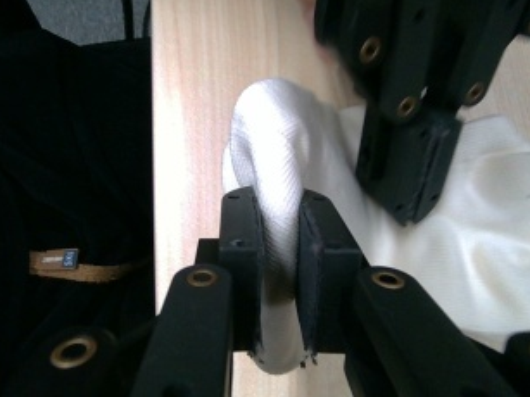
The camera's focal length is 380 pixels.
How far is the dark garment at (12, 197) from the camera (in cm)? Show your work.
Actual size ≈ 23.4 cm
Endpoints: (12, 37), (12, 370)
Size in the image = 370 − 37 = 333 px
Depth = focal length × actual size ÷ size in the image = 380 × 23.4 ÷ 333 = 26.7 cm
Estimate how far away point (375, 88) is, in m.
0.099
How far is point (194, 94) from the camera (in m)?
0.171
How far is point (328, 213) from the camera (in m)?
0.087
